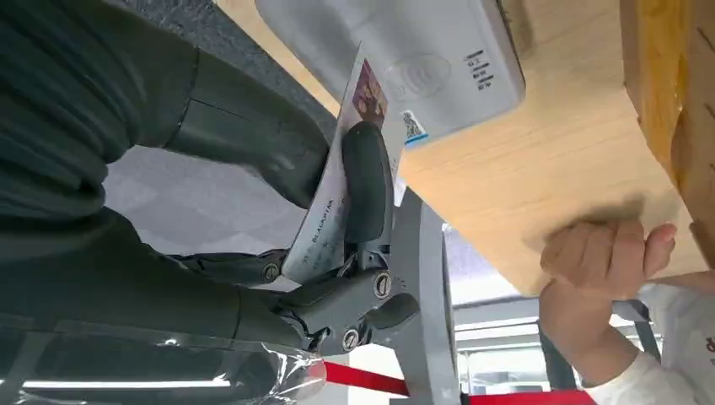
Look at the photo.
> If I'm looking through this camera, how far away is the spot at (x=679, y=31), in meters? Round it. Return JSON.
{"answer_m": 0.12}
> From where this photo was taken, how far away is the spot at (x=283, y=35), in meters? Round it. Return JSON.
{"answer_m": 0.15}
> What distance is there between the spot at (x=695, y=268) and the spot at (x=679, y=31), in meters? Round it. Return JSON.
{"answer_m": 0.54}
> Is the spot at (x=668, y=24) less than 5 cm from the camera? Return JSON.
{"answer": false}
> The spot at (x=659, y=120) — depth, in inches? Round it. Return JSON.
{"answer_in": 6}
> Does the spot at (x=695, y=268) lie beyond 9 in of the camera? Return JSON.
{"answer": true}
